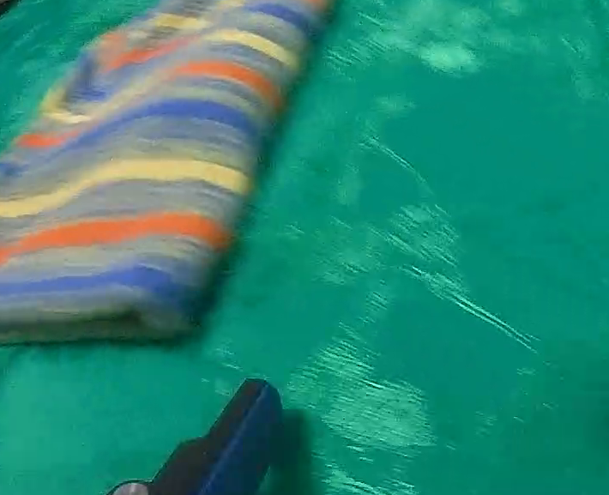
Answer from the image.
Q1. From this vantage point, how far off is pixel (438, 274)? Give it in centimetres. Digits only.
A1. 15.1

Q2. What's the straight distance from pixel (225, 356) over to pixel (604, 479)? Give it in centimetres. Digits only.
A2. 11.6

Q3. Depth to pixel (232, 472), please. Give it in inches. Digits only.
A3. 3.8

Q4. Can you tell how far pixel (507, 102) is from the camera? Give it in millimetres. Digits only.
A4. 174

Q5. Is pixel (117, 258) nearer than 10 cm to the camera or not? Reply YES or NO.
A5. NO

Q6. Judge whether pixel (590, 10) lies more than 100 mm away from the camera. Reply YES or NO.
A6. YES

